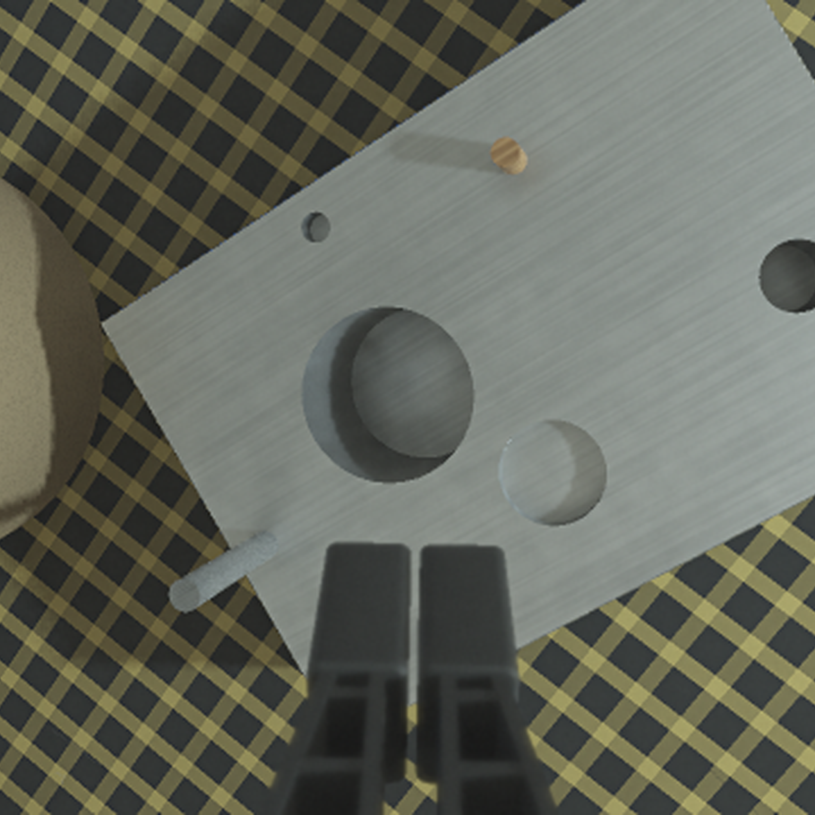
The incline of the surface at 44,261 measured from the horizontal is 85°.
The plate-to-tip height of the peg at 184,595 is 55 mm.
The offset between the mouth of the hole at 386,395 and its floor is 52 mm.
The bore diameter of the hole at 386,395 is 47 mm.
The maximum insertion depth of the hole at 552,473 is 5 mm.
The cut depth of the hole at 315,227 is 8 mm.
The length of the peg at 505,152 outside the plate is 16 mm.
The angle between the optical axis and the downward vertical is 13°.
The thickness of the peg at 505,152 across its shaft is 7 mm.
